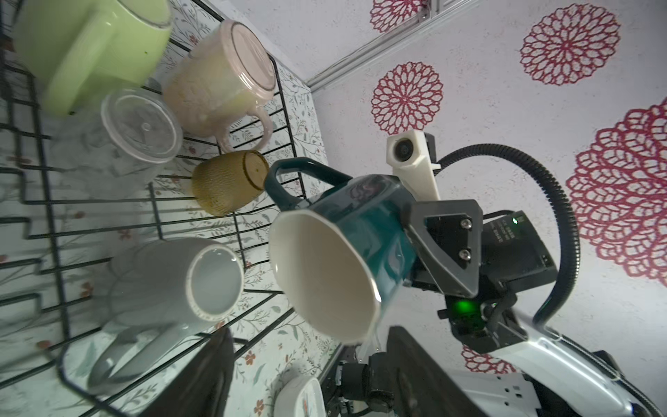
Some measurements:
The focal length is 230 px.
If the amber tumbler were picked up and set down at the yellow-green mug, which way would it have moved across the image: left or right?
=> Left.
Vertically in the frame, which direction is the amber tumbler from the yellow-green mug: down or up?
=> Down.
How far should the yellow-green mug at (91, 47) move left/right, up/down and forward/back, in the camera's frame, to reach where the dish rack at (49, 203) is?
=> Left by 6.5 centimeters; down by 10.1 centimeters; forward by 3.1 centimeters.
